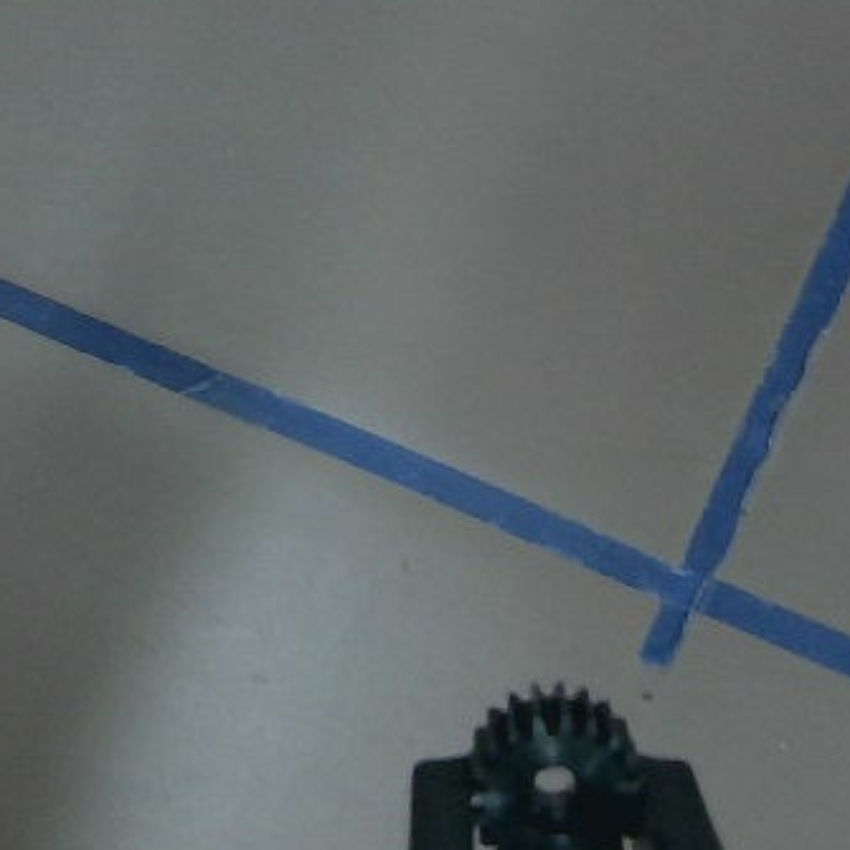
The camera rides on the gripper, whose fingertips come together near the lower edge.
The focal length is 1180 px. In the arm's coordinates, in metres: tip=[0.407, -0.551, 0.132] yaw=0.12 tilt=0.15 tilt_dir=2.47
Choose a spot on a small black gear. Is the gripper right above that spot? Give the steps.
Small black gear: at (556, 790)
Where the gripper would land: (551, 836)
Error right in the picture ≈ 0.002 m
Error up in the picture ≈ 0.010 m
Picture right, in the arm's axes = (cos(yaw), sin(yaw)) = (cos(0.12), sin(0.12)) = (0.993, 0.120)
Picture up, in the arm's axes = (-sin(yaw), cos(yaw)) = (-0.120, 0.993)
Move = error right · picture right + error up · picture up = 0.002 · (0.993, 0.120) + 0.010 · (-0.120, 0.993) = (0.001, 0.010) m
Goal = tip + move = (0.407, -0.551) + (0.001, 0.010) = (0.408, -0.541) m
Distance to move = √(0.001² + 0.010²) = 0.010 m
Lined up (within 0.02 m)? 0.010 < 0.02, so yes
